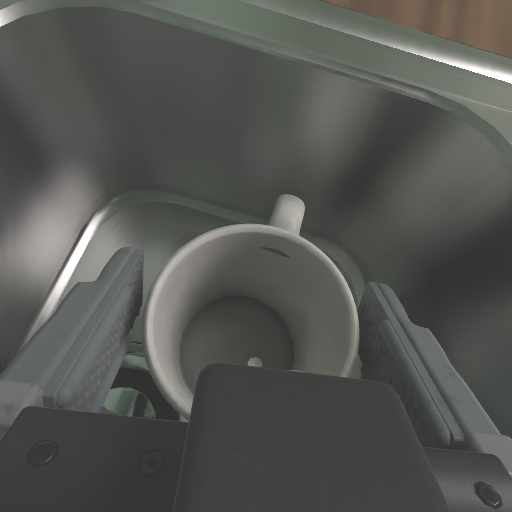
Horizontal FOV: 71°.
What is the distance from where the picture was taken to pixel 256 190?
0.229 metres

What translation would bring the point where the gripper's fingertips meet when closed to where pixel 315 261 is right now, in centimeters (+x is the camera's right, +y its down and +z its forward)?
(2.5, -1.4, -1.0)

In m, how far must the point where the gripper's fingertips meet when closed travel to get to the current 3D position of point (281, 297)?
0.047

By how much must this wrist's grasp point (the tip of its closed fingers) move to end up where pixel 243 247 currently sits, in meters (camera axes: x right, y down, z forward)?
(-0.004, -0.020, 0.001)

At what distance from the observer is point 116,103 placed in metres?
0.189

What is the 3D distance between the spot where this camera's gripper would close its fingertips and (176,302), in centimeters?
3.7

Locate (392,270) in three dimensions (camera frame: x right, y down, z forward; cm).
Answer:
(8.3, 0.9, 21.8)

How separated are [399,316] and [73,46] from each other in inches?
7.09

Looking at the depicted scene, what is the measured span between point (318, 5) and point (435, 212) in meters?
0.111

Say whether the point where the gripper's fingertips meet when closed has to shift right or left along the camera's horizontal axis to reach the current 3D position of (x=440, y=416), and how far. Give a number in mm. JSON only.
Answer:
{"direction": "right", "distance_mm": 50}

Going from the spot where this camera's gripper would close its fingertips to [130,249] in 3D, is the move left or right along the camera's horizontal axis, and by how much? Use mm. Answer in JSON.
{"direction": "left", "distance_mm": 49}

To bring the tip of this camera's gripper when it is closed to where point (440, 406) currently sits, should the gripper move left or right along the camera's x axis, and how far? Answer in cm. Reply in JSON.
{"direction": "right", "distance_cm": 5.1}

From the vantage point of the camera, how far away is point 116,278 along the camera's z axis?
12.5 centimetres

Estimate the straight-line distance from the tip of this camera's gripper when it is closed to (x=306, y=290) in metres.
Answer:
0.028

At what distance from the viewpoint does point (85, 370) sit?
0.297ft

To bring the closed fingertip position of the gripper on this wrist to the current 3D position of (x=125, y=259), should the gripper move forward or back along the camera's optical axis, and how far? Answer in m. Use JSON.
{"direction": "back", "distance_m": 0.021}

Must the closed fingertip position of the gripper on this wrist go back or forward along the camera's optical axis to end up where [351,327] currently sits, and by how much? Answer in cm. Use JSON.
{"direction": "back", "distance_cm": 2.3}

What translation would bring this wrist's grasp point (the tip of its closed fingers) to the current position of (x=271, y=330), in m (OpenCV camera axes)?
(0.011, 0.030, 0.062)

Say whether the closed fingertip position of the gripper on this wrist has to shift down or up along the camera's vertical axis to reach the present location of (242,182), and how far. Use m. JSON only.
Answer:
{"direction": "up", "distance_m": 0.062}

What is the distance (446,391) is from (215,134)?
0.161 meters
